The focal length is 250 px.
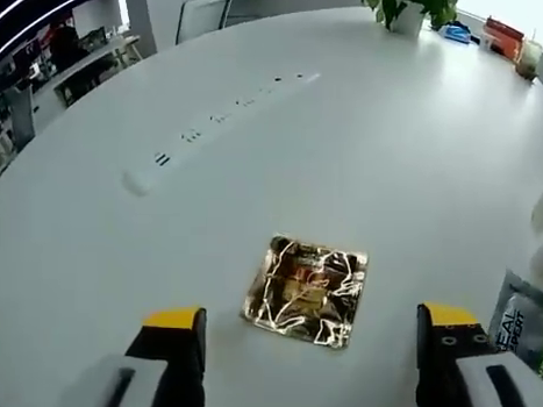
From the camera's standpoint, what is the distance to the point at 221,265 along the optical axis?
16.0 cm

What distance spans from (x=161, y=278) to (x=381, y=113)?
27.9 cm

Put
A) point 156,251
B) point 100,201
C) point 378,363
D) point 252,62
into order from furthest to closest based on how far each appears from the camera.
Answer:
point 252,62 → point 100,201 → point 156,251 → point 378,363

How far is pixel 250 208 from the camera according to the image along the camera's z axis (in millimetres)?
188

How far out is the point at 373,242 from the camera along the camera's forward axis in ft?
0.511

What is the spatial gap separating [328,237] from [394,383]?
10.6 centimetres

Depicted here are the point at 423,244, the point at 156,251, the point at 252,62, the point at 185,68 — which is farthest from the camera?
the point at 185,68

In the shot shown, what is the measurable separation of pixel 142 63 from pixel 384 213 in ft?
2.457

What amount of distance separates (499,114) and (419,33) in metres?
0.559

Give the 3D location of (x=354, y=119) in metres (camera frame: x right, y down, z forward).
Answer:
(0.089, -0.094, 0.249)

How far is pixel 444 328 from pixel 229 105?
1.022 ft

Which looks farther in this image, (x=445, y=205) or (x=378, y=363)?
(x=445, y=205)

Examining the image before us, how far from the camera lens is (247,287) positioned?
14.8 centimetres

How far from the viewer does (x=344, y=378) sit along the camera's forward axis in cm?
10.5

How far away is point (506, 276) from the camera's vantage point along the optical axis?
0.373 feet

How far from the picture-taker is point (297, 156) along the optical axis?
219 mm

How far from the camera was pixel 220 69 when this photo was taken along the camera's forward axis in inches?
15.67

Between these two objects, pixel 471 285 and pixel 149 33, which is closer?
pixel 471 285

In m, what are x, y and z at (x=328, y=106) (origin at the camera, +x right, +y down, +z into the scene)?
(0.065, -0.116, 0.271)

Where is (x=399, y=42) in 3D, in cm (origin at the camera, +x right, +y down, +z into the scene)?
(32.7, -43.5, 48.7)

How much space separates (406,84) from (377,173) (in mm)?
226

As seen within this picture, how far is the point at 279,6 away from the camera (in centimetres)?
205.8

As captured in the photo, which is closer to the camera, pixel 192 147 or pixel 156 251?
pixel 156 251
